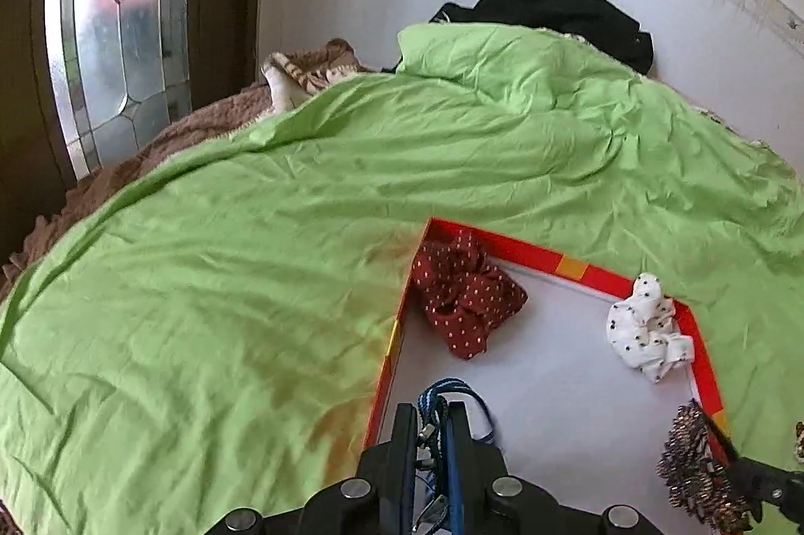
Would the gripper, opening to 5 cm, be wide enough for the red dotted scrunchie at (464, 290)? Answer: no
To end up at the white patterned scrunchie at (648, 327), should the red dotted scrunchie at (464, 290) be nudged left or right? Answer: right
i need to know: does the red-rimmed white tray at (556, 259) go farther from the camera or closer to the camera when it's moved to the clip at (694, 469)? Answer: closer
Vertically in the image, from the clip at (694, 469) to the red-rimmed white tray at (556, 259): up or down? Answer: up
